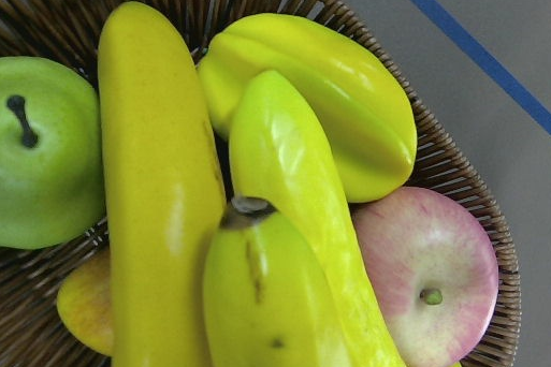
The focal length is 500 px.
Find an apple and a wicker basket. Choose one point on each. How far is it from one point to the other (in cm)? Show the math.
Apple: at (428, 251), depth ≈ 19.8 cm
Wicker basket: at (45, 6), depth ≈ 20.7 cm
Gap in the image plane ≈ 18.7 cm
Depth gap = 20.7 - 19.8 = 0.9 cm
Straight-line distance = √(gap in the image plane² + depth gap²) = √(18.7² + 0.9²) = 18.7 cm
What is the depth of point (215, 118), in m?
0.20
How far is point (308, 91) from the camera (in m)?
0.19
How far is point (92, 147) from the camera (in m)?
0.18
